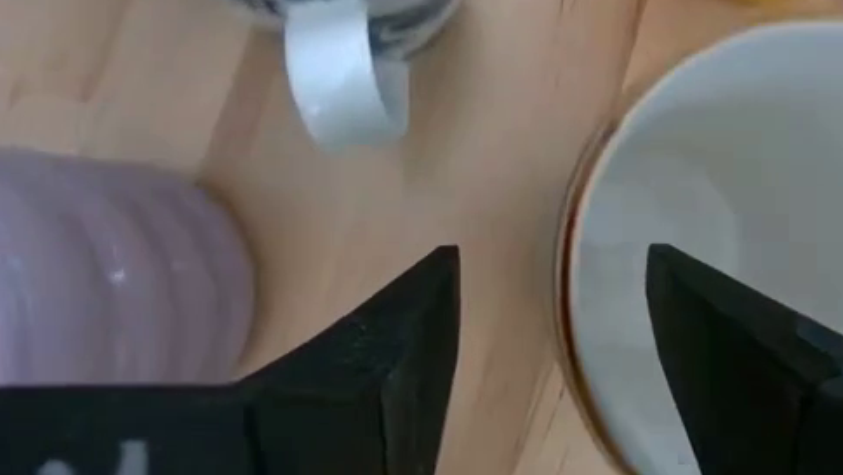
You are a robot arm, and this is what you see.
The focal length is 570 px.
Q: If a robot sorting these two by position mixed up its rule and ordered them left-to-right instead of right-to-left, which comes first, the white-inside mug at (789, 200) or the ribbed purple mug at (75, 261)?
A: the ribbed purple mug
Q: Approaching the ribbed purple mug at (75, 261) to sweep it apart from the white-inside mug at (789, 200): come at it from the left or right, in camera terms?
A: right
